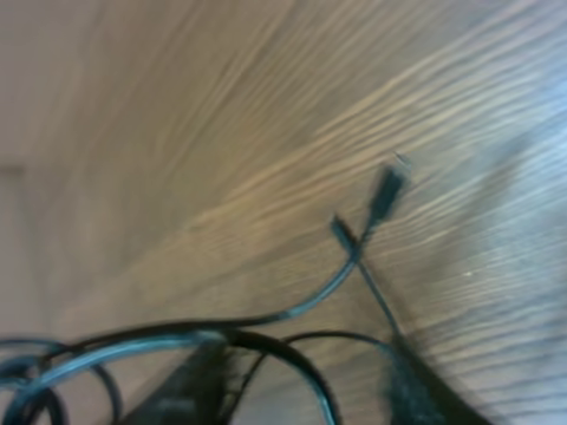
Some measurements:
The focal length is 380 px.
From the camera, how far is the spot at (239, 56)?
About 14.8 inches.

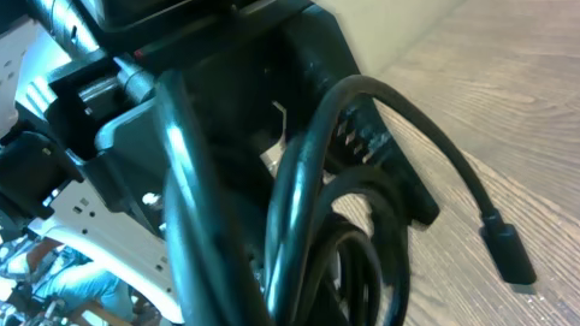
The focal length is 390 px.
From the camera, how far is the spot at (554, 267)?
About 15.0 inches.

